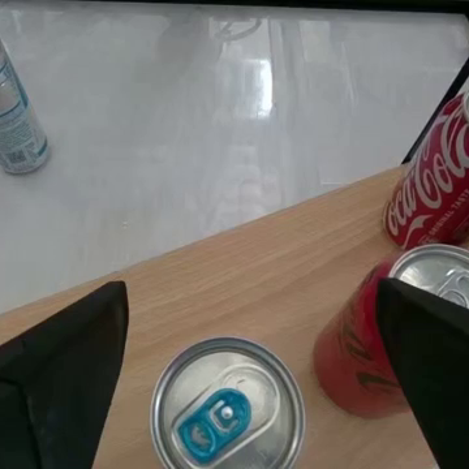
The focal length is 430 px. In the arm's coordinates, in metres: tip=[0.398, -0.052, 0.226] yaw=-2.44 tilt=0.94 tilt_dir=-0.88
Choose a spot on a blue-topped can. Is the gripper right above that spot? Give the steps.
Blue-topped can: at (227, 411)
Where the gripper would land: (240, 361)
Offset right in the image ≈ -0.005 m
Offset up in the image ≈ -0.015 m
Image right, in the arm's axes = (cos(yaw), sin(yaw)) = (cos(-2.44), sin(-2.44)) = (-0.764, -0.645)
Image up, in the arm's axes = (-sin(yaw), cos(yaw)) = (0.645, -0.764)
Move = offset right × image right + offset up × image up = -0.005 × (-0.764, -0.645) + (-0.015) × (0.645, -0.764) = (-0.006, 0.015) m
Goal = tip + move = (0.398, -0.052) + (-0.006, 0.015) = (0.392, -0.037) m
Distance to move = √((-0.006)² + 0.015²) = 0.016 m
Lined up (within 0.02 m)? 0.016 < 0.02, so yes
